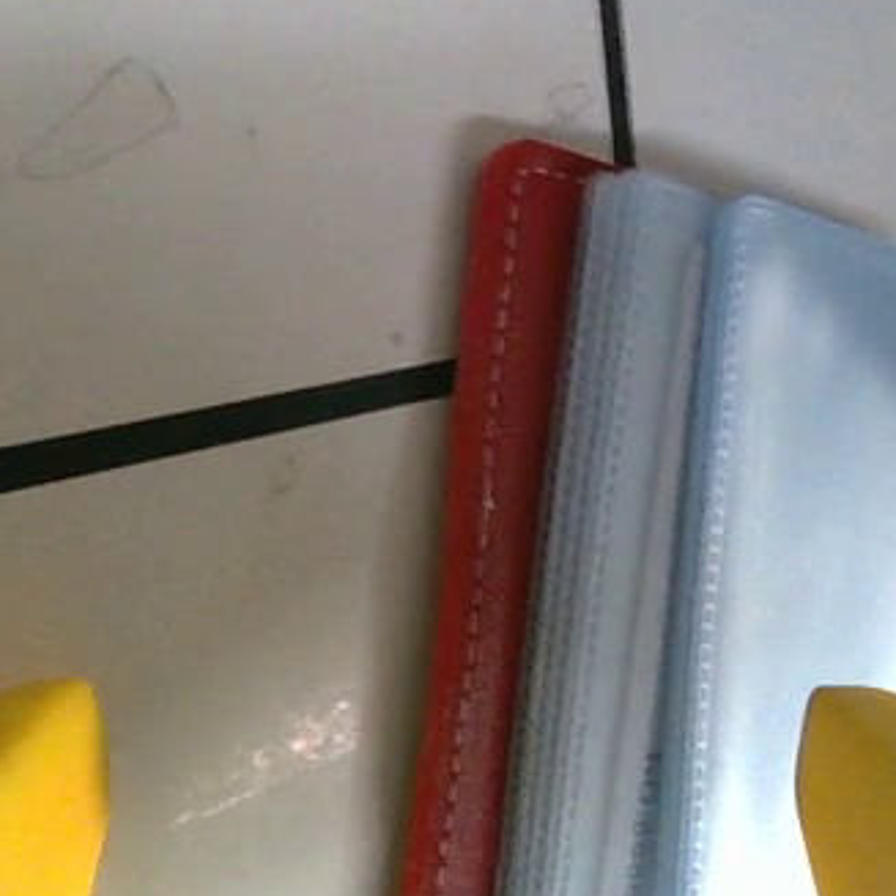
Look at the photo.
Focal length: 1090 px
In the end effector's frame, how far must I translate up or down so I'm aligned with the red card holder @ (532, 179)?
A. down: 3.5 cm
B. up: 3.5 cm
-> B. up: 3.5 cm
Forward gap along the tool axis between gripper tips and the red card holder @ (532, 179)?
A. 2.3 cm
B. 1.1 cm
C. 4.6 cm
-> C. 4.6 cm
